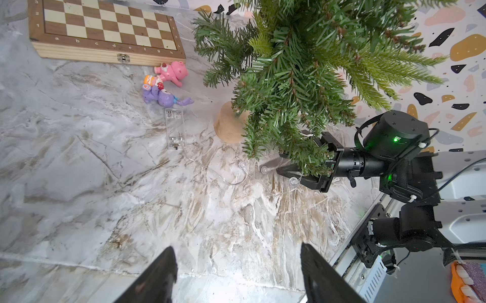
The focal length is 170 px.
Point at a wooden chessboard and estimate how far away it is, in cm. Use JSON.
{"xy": [97, 30], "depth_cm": 31.0}
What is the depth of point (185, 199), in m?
0.302
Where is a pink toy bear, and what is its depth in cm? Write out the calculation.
Position in the image: (173, 73)
Opposite edges: (167, 80), (174, 61)
Size in pixels = sqrt((174 - 167)^2 + (80 - 61)^2) = 20 px
True size ≈ 4.0 cm
Distance from the camera = focal length * true size / size in pixels = 170 * 4.0 / 20 = 34.0 cm
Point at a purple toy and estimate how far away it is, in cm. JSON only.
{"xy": [154, 94], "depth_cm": 32.0}
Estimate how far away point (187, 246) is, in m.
0.277
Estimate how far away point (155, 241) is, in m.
0.261
